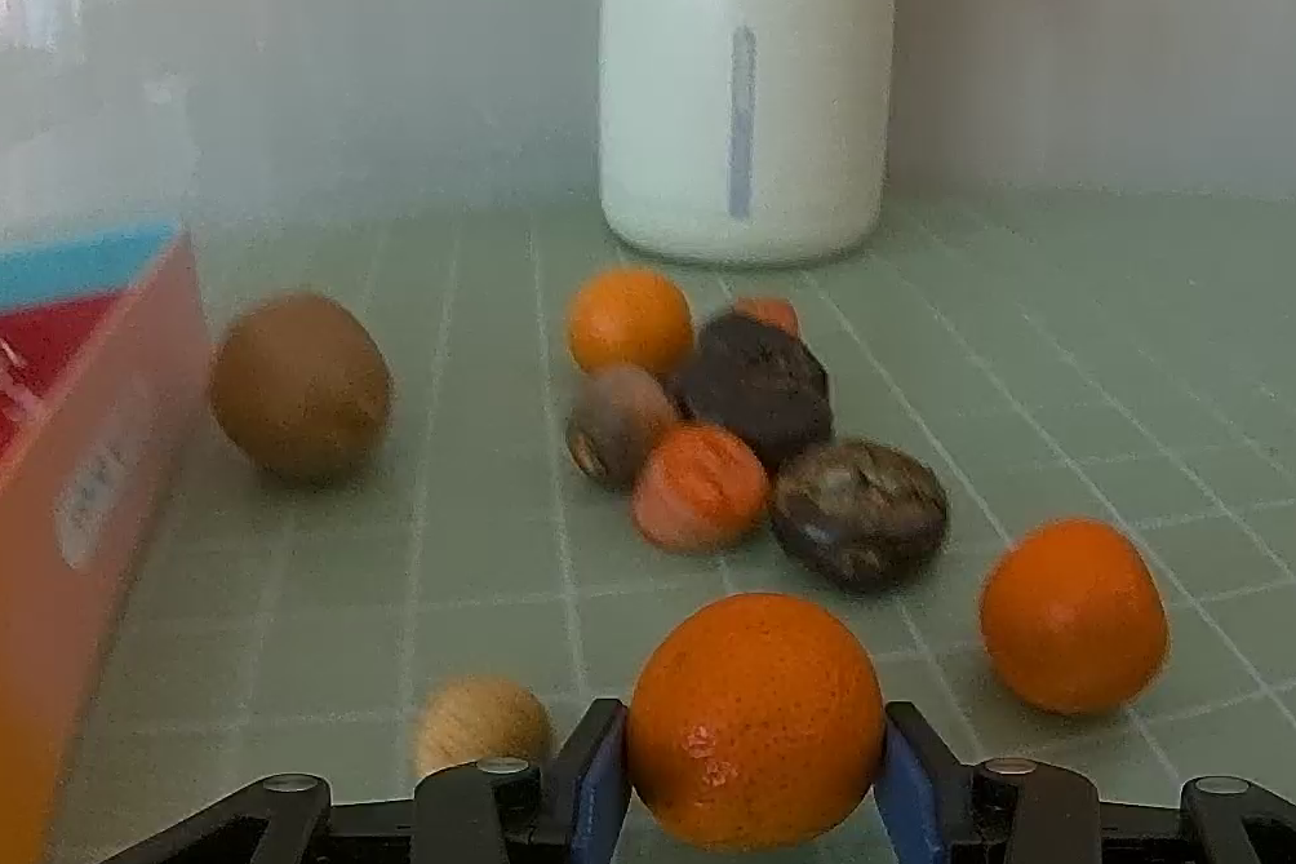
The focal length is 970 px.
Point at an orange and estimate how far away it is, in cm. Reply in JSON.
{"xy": [754, 718], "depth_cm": 12.5}
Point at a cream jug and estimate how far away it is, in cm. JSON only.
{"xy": [745, 27], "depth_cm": 34.1}
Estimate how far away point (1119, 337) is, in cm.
35.5
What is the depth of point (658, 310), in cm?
28.6
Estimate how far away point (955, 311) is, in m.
0.36
